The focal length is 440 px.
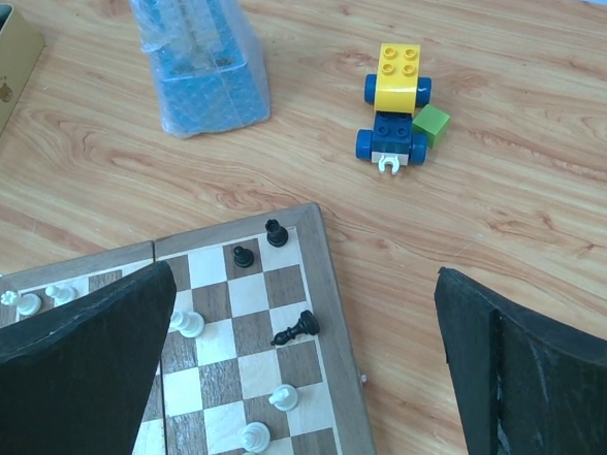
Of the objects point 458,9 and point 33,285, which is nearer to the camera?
point 33,285

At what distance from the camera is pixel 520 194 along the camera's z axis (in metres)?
0.378

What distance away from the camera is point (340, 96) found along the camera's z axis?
17.50 inches

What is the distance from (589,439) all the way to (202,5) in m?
0.367

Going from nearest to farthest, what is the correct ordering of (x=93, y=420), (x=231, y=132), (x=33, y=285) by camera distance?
1. (x=93, y=420)
2. (x=33, y=285)
3. (x=231, y=132)

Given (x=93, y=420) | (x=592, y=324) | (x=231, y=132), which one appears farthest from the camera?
(x=231, y=132)

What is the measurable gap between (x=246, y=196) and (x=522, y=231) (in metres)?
0.246

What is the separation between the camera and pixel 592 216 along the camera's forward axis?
1.190 feet

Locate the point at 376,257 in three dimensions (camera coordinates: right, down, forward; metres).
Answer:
(0.062, 0.025, 0.376)

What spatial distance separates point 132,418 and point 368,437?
9.01 inches

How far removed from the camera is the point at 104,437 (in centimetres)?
9.9

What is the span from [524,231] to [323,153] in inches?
7.55

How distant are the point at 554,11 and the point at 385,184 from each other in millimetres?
272

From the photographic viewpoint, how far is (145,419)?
323 mm

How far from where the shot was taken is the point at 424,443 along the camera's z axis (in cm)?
31.8

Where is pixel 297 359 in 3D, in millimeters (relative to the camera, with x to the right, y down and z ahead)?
(-4, 97, 328)

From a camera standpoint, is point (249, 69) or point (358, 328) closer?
point (358, 328)

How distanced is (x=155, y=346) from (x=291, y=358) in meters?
0.213

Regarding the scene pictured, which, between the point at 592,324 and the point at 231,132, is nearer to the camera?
the point at 592,324

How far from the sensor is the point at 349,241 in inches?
15.14

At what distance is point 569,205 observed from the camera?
369 mm

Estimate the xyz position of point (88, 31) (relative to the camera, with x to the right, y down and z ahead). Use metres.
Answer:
(-0.256, -0.234, 0.531)

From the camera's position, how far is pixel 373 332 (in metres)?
0.352
